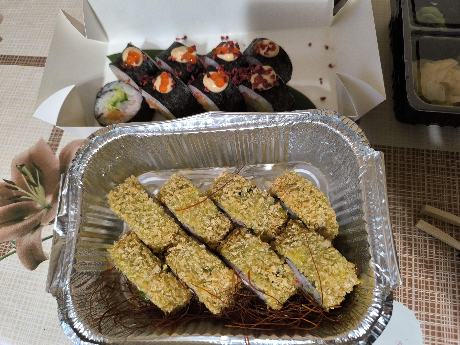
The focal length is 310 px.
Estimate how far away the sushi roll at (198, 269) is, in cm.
21.0
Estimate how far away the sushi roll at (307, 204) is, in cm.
21.6
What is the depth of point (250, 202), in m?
0.21
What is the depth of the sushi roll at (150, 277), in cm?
21.3
